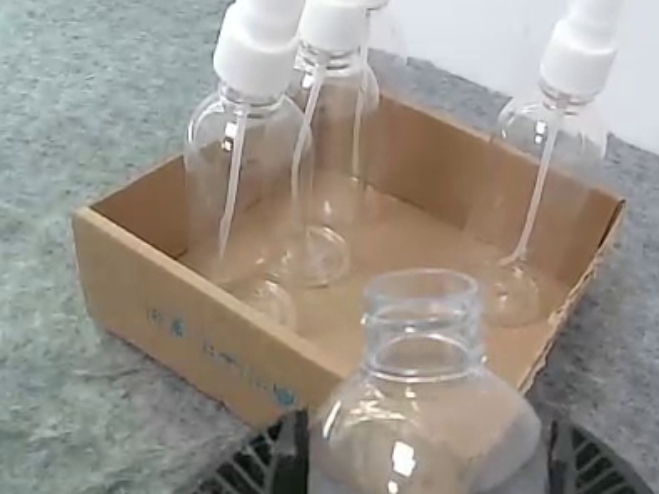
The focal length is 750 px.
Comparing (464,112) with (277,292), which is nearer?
(277,292)

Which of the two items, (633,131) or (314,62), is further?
(633,131)

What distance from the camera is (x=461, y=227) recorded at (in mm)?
359

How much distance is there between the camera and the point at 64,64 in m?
0.431

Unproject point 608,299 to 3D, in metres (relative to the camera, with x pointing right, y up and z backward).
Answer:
(0.123, -0.023, -0.322)

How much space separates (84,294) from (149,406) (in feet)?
0.163

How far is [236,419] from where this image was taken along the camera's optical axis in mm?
261

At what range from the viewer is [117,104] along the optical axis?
1.338 ft

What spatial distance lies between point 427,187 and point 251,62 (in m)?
0.152

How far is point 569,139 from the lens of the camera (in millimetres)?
279

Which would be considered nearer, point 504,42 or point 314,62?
point 314,62

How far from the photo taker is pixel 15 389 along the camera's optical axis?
268 mm

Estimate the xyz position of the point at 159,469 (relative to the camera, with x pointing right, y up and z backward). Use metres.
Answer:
(-0.054, -0.071, -0.244)

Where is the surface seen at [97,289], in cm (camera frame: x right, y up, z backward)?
(-8.1, -1.5, -27.6)

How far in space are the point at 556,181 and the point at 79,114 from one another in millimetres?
240

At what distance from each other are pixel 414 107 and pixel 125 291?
15.9 centimetres

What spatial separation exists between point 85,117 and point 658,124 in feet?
1.061

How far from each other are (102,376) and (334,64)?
141mm

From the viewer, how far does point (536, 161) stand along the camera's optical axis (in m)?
0.289

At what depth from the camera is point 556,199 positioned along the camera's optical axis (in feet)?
0.974

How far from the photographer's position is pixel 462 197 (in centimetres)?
35.2
